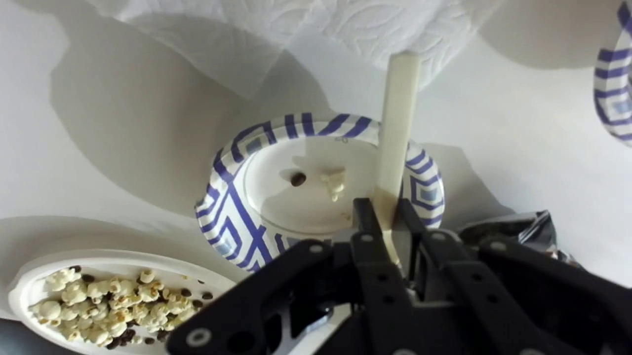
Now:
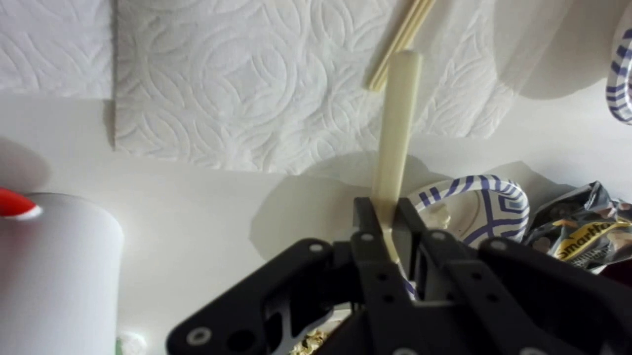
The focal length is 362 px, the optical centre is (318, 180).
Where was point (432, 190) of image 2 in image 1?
[305, 116]
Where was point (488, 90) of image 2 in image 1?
[435, 1]
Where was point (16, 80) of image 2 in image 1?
out of view
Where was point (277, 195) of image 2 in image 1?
[92, 45]
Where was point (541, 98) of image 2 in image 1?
[510, 56]
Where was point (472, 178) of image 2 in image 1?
[367, 122]
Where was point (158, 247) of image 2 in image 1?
out of view
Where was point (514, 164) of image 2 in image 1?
[450, 150]
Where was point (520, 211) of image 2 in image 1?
[432, 207]
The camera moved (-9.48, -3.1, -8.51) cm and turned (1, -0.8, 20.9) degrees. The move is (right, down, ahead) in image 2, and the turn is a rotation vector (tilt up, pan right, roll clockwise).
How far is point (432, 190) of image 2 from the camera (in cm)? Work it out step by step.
Match in image 1: (305, 116)
Lens distortion: small
Corrected for the turn = (305, 116) rotated by (-1, 0.8, -20.9) degrees = (289, 130)
Parallax in x = 289 - 432 = -143 px
Pixels from centre = 289 - 318 = -29 px
Depth = (focal length * move right - pixels from centre * move ahead) / parallax = (362 * (-9.48) - (-29) * (-8.51)) / (-143) = (-3431.76 - 246.79) / (-143) = -3678.55 / (-143) = 25.7 cm
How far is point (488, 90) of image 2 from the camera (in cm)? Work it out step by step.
Match in image 1: (435, 1)
Lens distortion: small
Corrected for the turn = (435, 1) rotated by (-1, 0.8, -20.9) degrees = (369, -22)
Parallax in x = 369 - 488 = -119 px
Pixels from centre = 369 - 318 = 51 px
Depth = (focal length * move right - pixels from centre * move ahead) / parallax = (362 * (-9.48) - 51 * (-8.51)) / (-119) = (-3431.76 - (-434.01)) / (-119) = -2997.75 / (-119) = 25.2 cm
